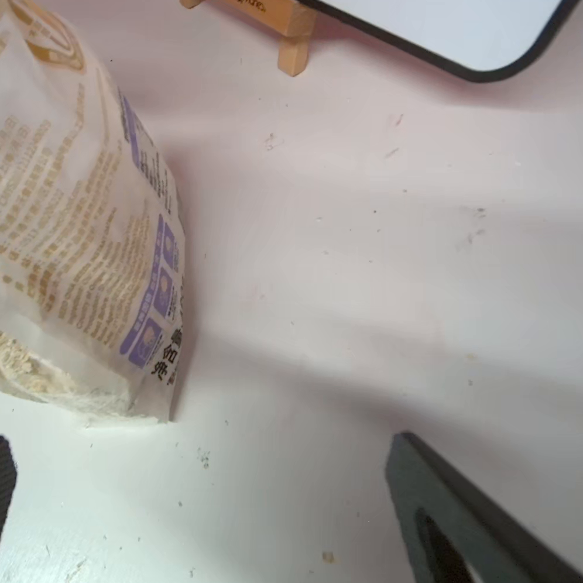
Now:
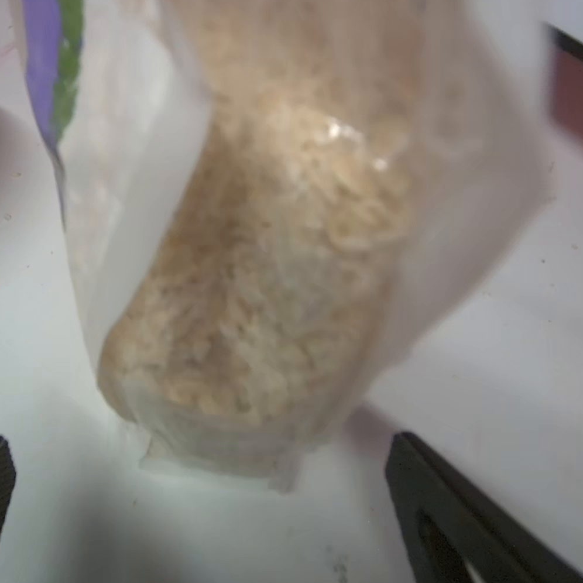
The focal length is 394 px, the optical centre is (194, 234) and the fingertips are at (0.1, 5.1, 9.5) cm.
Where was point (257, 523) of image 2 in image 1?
[157, 442]
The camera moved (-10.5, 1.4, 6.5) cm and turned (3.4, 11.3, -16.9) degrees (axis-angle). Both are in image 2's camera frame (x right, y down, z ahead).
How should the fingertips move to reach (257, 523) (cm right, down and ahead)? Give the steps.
Match in image 1: (157, 442)
Lens distortion: small
Corrected for the turn = (157, 442) rotated by (-3.4, -11.3, 16.9) degrees = (5, 452)
Parallax in x = 5 - 257 = -252 px
Pixels from centre = 5 - 194 = -189 px
Depth = (focal length · move right - pixels from centre · move ahead) / parallax = (394 · (-10.5) - (-189) · 6.5) / (-252) = (-4137 - (-1228.5)) / (-252) = -2908.5 / (-252) = 11.5 cm
Right of the camera ≈ 1.8 cm
Down from the camera ≈ 7.9 cm
From the fingertips = (right, down, depth) - fingertips = (1.8, 7.9, 11.5) - (0.1, 5.1, 9.5) = (1.7, 2.8, 2.0) cm
Between the fingers? no
